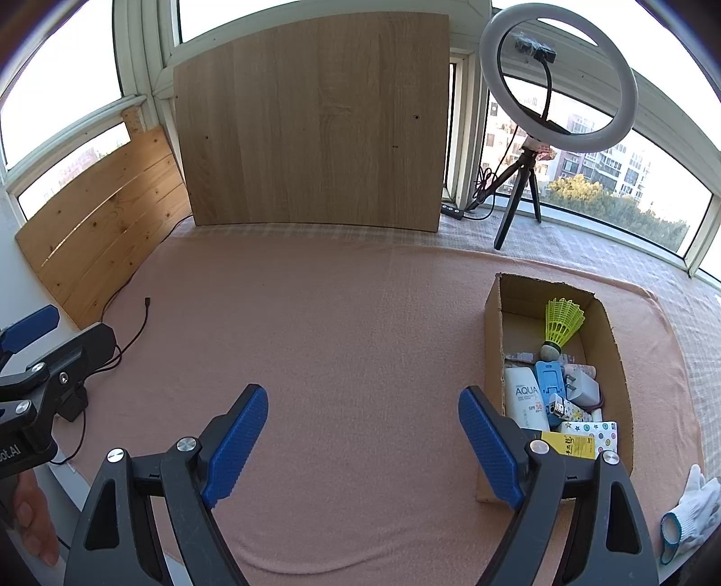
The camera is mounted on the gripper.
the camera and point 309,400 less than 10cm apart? No.
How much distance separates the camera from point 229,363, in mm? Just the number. 324
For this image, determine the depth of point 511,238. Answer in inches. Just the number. 18.6
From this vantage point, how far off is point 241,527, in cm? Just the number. 19.6
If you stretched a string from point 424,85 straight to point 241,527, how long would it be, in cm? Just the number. 62.2
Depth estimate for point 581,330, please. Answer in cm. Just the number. 30.9
